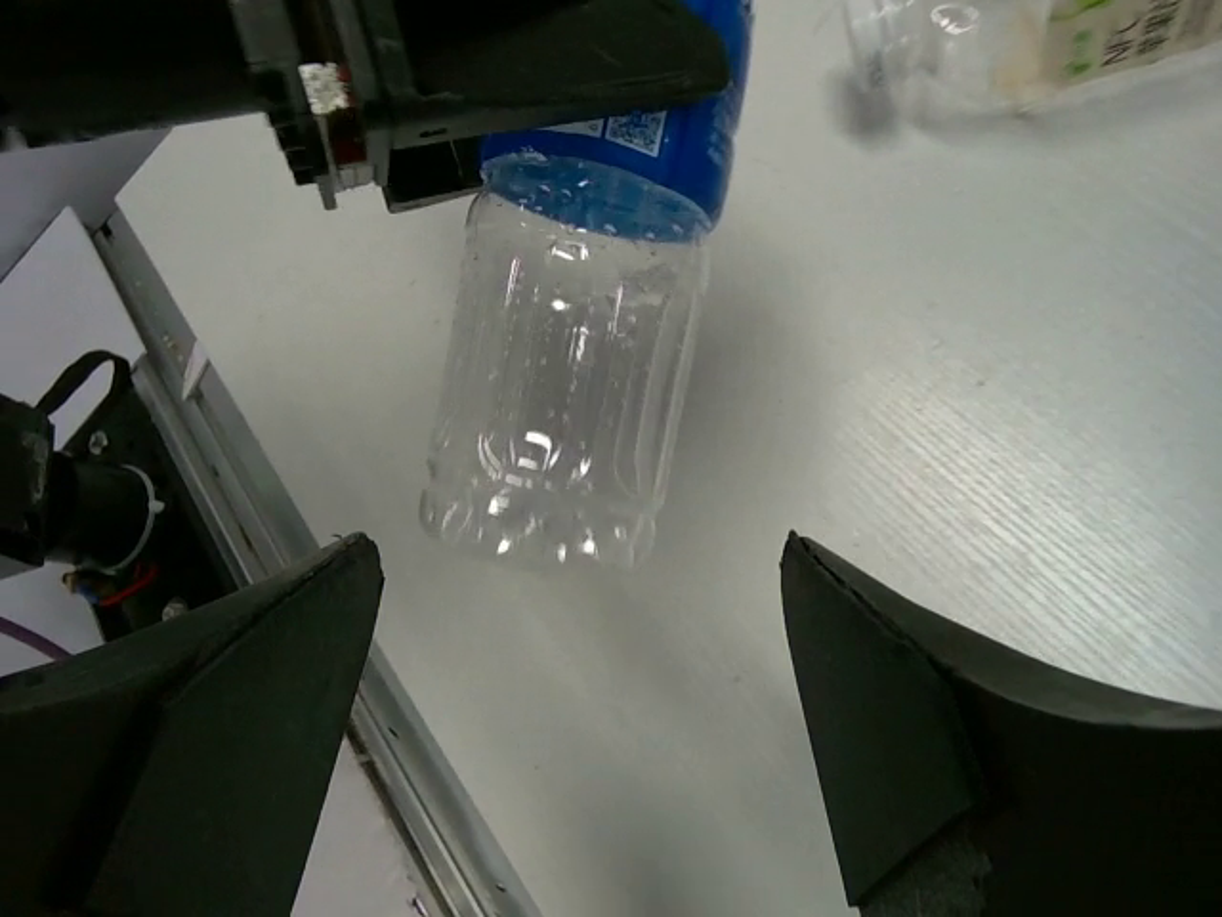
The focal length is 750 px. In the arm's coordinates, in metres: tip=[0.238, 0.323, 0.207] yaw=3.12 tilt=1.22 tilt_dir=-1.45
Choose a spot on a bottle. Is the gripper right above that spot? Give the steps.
Bottle: pixel (592, 218)
Where the gripper would land: (763, 635)
Offset right in the image ~ -0.002 m
Offset up in the image ~ 0.084 m
Image right, in the arm's axes = (cos(yaw), sin(yaw)) = (cos(3.12), sin(3.12)) = (-1.000, 0.022)
Image up, in the arm's axes = (-sin(yaw), cos(yaw)) = (-0.022, -1.000)
Move = offset right * image right + offset up * image up = -0.002 * (-1.000, 0.022) + 0.084 * (-0.022, -1.000) = (0.000, -0.084) m
New position = tip + move = (0.238, 0.323) + (0.000, -0.084) = (0.238, 0.239) m
Length of the move = sqrt(0.000**2 + (-0.084)**2) = 0.084 m
Lined up (within 0.02 m)? 0.084 >= 0.02, so no
